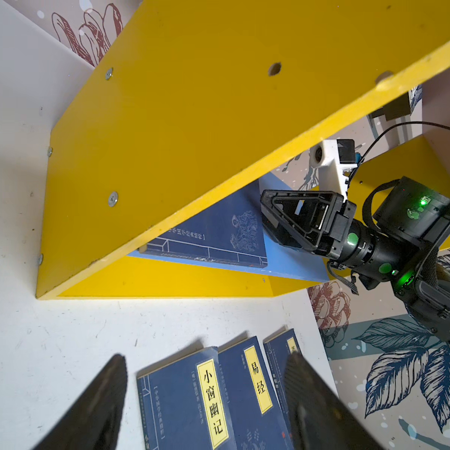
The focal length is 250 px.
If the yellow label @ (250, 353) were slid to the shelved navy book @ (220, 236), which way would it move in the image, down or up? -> Up.
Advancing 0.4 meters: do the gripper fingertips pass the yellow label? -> Yep.
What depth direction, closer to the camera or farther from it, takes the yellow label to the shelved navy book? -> Closer.
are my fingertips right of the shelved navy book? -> Nope.
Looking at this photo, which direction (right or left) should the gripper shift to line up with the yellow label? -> Right.
